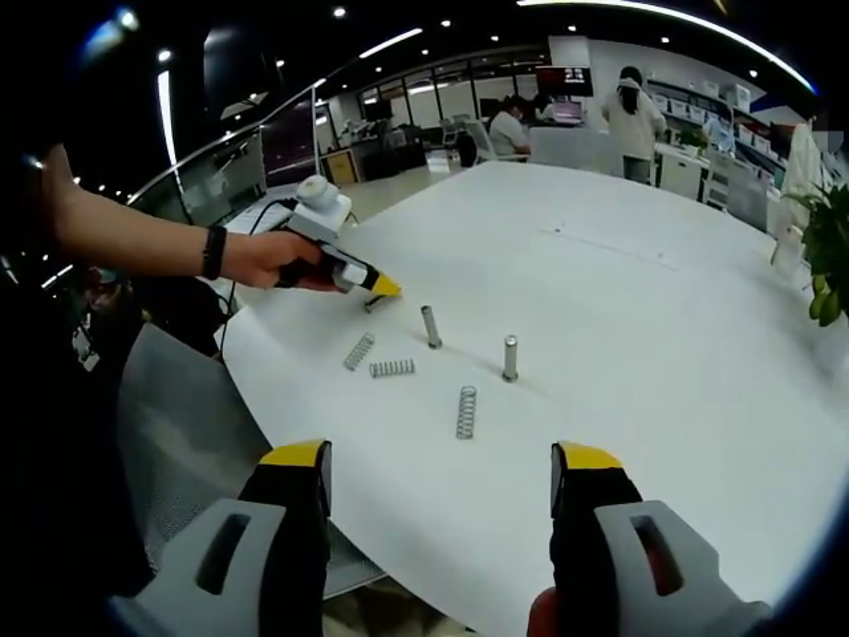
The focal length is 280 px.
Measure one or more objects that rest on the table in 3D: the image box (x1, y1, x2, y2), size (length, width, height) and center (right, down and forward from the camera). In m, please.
metal bolt: [503, 334, 519, 382]; [0.011, 0.008, 0.057]; [0.084, 0.043, 0.264] m

